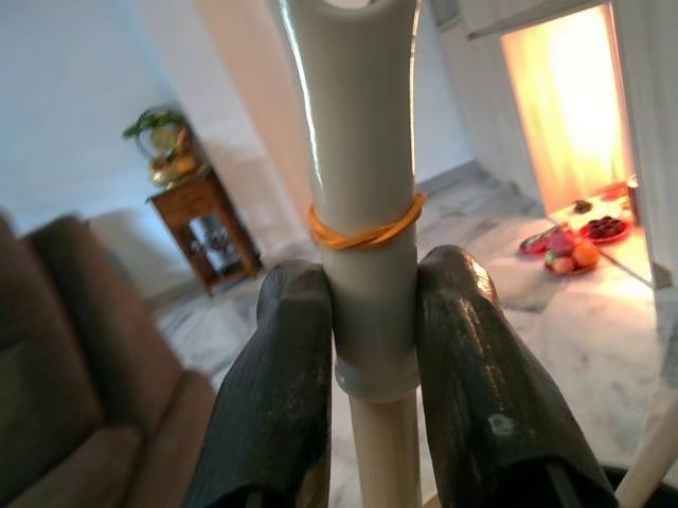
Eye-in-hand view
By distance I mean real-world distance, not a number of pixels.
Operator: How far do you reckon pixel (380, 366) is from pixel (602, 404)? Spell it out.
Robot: forty-four inches
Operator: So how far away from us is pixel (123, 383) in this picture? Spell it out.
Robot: thirty inches
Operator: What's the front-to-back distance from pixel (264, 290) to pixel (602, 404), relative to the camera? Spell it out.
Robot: thirty-five inches
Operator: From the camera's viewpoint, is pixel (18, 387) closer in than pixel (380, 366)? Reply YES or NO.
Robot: NO
